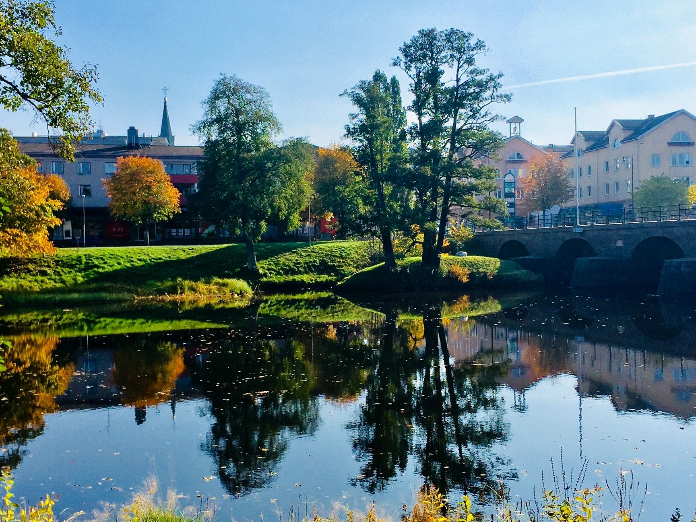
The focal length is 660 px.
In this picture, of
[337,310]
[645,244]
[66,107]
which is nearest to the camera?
[66,107]

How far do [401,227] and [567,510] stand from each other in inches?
1588

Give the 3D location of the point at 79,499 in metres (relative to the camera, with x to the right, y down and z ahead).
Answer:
(-3.99, 3.54, 9.84)

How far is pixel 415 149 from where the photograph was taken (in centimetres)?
4655

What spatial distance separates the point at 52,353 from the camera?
23089 millimetres

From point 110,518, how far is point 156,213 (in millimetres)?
57497

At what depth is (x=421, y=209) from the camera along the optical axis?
46.2 meters

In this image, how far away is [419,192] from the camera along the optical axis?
4636 cm

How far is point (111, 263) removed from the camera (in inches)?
1962

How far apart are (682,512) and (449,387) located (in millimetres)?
8039

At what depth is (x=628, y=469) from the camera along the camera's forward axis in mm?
10677

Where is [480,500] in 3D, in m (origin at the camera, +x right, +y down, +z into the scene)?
(1.92, 3.48, 9.50)

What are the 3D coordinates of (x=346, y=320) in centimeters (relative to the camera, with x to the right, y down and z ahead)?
(-6, 289, 3169)

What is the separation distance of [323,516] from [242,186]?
3905 centimetres

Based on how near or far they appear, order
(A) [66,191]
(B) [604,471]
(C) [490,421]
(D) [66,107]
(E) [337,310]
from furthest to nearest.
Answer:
(A) [66,191] → (E) [337,310] → (D) [66,107] → (C) [490,421] → (B) [604,471]

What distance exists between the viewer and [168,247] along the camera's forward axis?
5734cm

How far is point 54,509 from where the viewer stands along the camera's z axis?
9.43 metres

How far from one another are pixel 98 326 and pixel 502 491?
25.7m

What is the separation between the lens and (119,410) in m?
15.2

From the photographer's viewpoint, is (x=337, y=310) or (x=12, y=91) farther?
(x=337, y=310)

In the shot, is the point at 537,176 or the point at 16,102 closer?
the point at 16,102

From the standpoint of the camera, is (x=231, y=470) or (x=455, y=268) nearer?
(x=231, y=470)

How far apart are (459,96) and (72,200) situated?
4909cm
